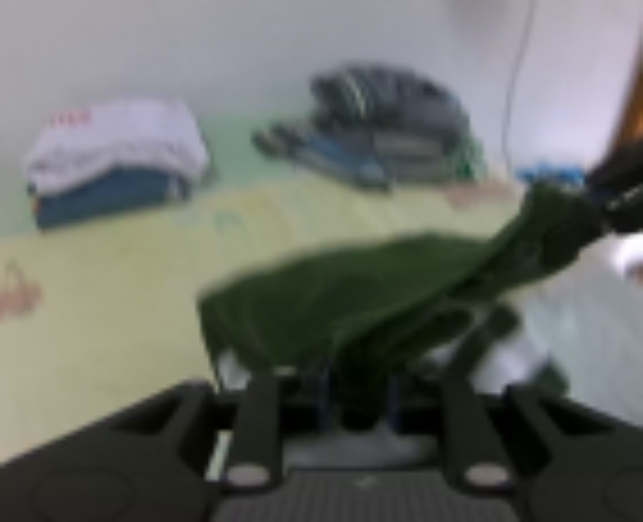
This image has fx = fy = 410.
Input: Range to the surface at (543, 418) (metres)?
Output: About 0.071 m
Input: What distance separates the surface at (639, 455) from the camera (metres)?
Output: About 0.050 m
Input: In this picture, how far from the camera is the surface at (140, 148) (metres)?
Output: About 0.430 m
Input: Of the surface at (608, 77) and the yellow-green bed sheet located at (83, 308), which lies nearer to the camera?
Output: The yellow-green bed sheet located at (83, 308)
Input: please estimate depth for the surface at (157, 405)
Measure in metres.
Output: About 0.085 m
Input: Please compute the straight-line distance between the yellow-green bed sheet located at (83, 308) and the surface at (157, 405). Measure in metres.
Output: About 0.306 m
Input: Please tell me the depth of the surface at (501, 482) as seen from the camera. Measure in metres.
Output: About 0.054 m
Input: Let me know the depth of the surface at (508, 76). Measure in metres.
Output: About 0.848 m
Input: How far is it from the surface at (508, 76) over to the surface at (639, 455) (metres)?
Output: About 1.010 m
